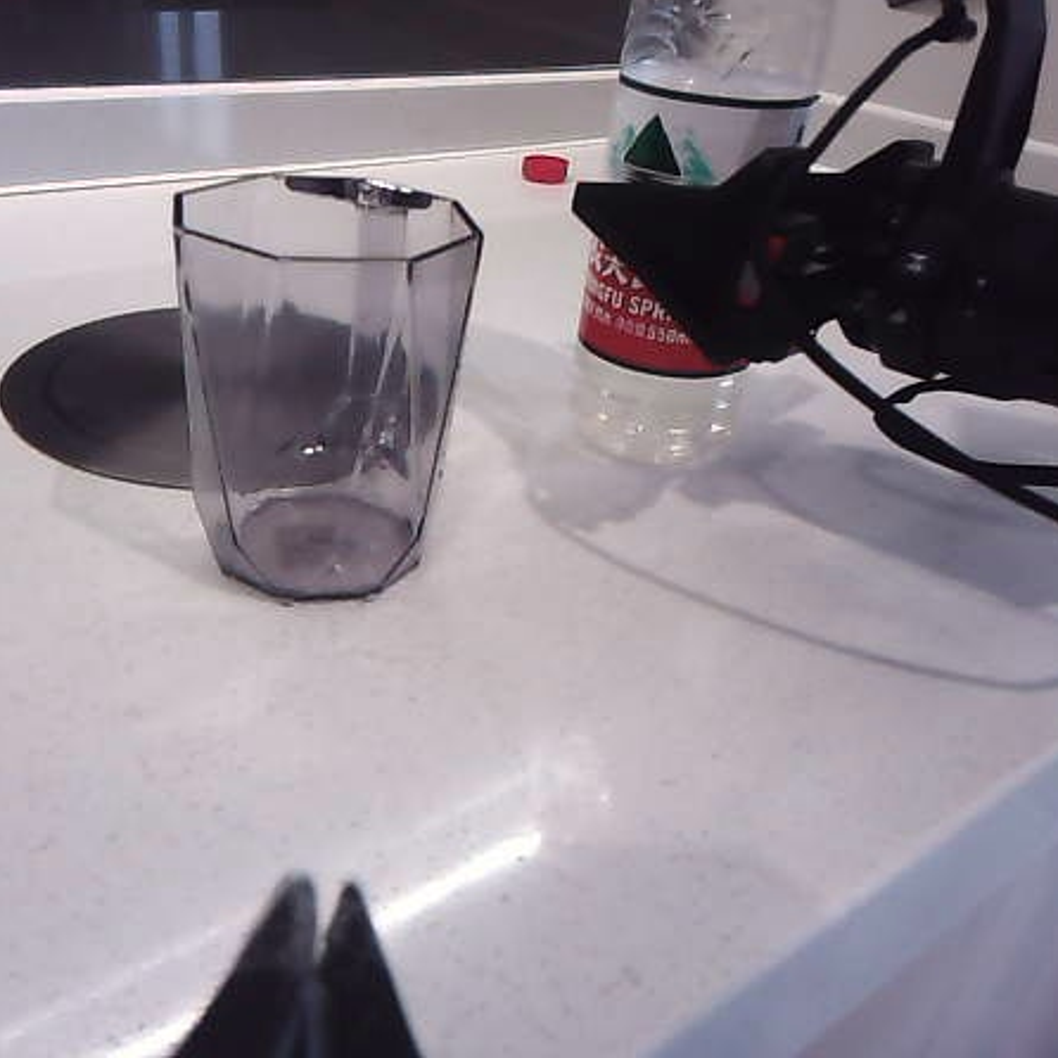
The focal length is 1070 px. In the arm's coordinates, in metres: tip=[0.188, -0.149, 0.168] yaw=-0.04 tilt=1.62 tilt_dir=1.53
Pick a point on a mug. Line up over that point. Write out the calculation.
Mug: pixel (326, 383)
Where the gripper would land: below the image
Error right in the image ~ -0.016 m
Error up in the image ~ 0.185 m
Image right, in the arm's axes = (cos(yaw), sin(yaw)) = (cos(-0.04), sin(-0.04)) = (0.999, -0.040)
Image up, in the arm's axes = (-sin(yaw), cos(yaw)) = (0.040, 0.999)
Move = error right * image right + error up * image up = -0.016 * (0.999, -0.040) + 0.185 * (0.040, 0.999) = (-0.009, 0.185) m
Target = tip + move = (0.188, -0.149) + (-0.009, 0.185) = (0.179, 0.036) m
Distance to move = sqrt((-0.009)**2 + 0.185**2) = 0.185 m
Lined up before moving (within 0.02 m)? 0.185 >= 0.02, so no
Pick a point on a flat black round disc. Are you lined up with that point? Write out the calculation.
Flat black round disc: pixel (103, 394)
Where the gripper would land: below the image
Error right in the image ~ -0.113 m
Error up in the image ~ 0.311 m
Image right, in the arm's axes = (cos(yaw), sin(yaw)) = (cos(-0.04), sin(-0.04)) = (0.999, -0.040)
Image up, in the arm's axes = (-sin(yaw), cos(yaw)) = (0.040, 0.999)
Move = error right * image right + error up * image up = -0.113 * (0.999, -0.040) + 0.311 * (0.040, 0.999) = (-0.100, 0.315) m
Target = tip + move = (0.188, -0.149) + (-0.100, 0.315) = (0.088, 0.166) m
Distance to move = sqrt((-0.100)**2 + 0.315**2) = 0.330 m
Lined up (within 0.02 m)? 0.330 >= 0.02, so no
